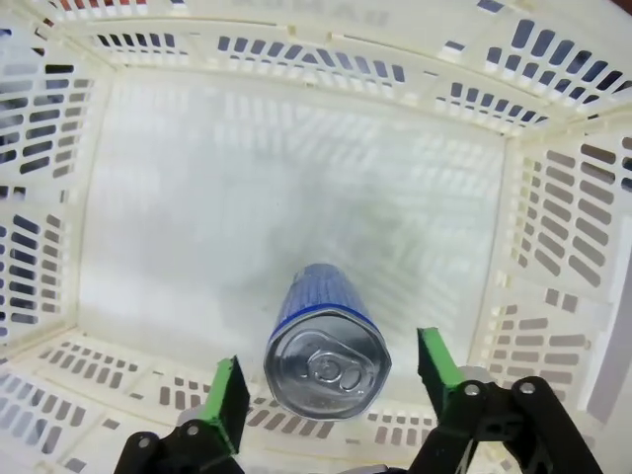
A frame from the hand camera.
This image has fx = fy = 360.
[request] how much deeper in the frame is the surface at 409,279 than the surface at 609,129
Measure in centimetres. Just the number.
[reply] 11.2
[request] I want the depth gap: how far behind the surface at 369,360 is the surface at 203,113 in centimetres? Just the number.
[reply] 11.1
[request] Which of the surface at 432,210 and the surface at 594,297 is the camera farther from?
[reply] surface at 432,210
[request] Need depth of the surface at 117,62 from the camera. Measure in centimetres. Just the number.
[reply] 22.6
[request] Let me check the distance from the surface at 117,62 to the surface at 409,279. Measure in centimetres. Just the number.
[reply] 28.5
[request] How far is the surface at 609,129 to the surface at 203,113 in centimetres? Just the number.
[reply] 28.0
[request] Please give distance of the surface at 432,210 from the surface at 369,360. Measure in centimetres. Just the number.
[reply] 15.8
